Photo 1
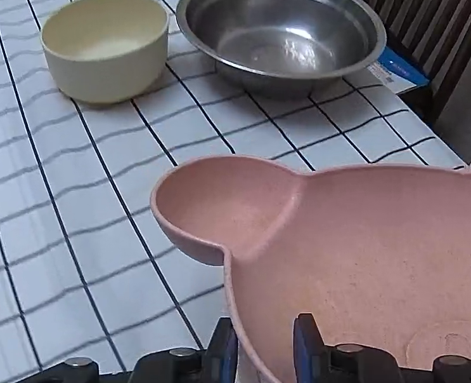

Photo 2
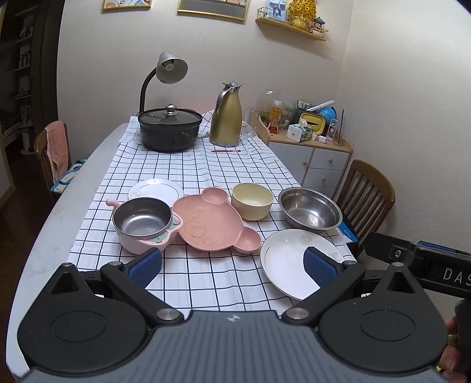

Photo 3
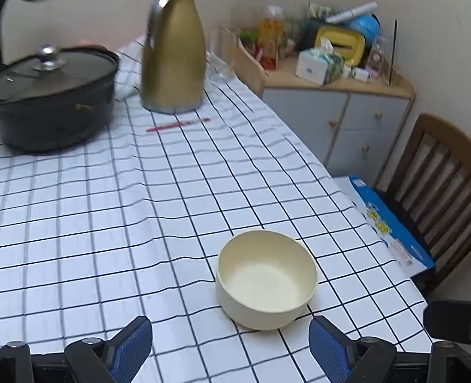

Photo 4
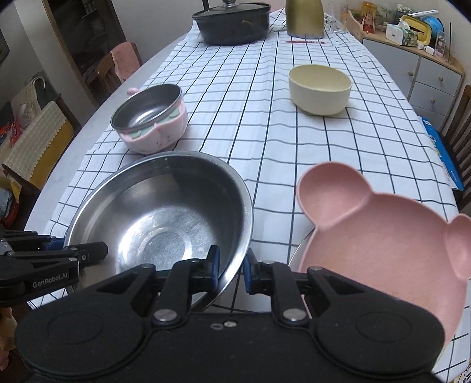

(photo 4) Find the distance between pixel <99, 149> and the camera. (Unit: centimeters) 37.7 cm
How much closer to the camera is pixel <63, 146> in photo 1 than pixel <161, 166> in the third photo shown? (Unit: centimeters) 20.2 cm
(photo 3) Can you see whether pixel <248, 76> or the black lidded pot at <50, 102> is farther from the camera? pixel <248, 76>
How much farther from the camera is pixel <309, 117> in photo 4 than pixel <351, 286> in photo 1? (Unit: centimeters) 14.3 cm
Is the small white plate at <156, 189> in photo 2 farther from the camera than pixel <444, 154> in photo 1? yes
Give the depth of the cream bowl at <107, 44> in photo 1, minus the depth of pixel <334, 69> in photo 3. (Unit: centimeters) -50.6 cm
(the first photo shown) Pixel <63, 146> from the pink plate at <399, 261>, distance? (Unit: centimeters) 27.1 cm
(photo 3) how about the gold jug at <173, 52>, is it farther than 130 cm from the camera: no
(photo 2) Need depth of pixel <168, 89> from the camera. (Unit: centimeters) 112.2 cm
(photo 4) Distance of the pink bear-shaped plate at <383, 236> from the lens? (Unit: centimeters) 17.3 cm
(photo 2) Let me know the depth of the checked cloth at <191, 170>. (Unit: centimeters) 73.1 cm
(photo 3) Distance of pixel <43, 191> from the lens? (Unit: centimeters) 47.5 cm
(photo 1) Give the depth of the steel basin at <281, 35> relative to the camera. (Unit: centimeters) 47.1 cm
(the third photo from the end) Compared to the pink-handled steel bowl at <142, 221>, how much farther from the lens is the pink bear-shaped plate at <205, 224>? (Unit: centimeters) 7.3 cm
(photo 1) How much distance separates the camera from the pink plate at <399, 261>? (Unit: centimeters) 19.6 cm
